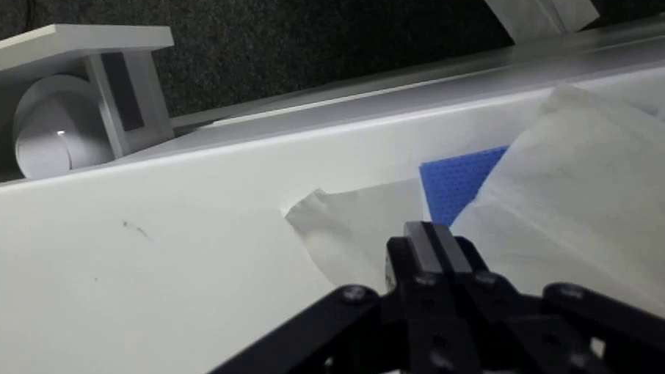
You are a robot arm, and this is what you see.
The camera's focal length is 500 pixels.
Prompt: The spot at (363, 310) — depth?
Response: Around 11.3 cm

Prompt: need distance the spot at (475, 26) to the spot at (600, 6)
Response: Around 23.8 cm

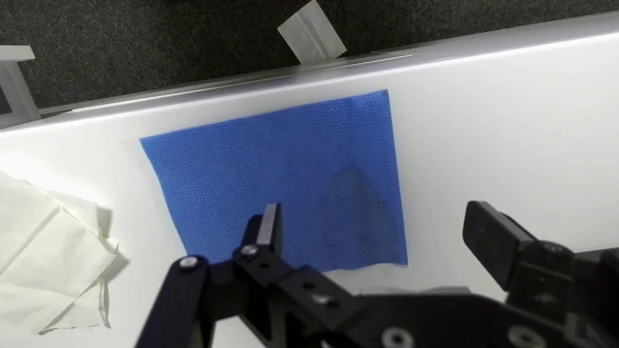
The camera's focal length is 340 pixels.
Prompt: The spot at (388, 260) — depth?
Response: Around 37.7 cm

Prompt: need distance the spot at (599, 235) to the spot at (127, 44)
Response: Around 134.4 cm

